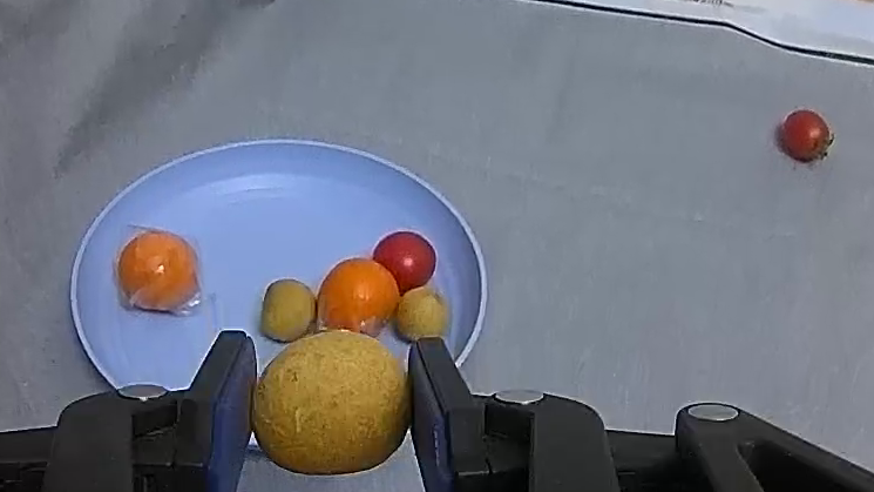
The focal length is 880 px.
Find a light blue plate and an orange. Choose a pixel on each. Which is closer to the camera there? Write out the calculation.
Light blue plate: pixel (266, 213), depth ≈ 46.2 cm
Orange: pixel (357, 297), depth ≈ 38.5 cm
Compare the depths: 38.5 < 46.2
Closer to the camera: orange
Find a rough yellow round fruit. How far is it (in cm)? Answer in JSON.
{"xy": [331, 398], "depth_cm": 12.6}
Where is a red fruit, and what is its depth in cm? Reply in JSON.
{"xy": [402, 255], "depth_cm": 41.7}
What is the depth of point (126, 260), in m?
0.402
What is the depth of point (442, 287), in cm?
42.3
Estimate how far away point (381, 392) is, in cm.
12.7
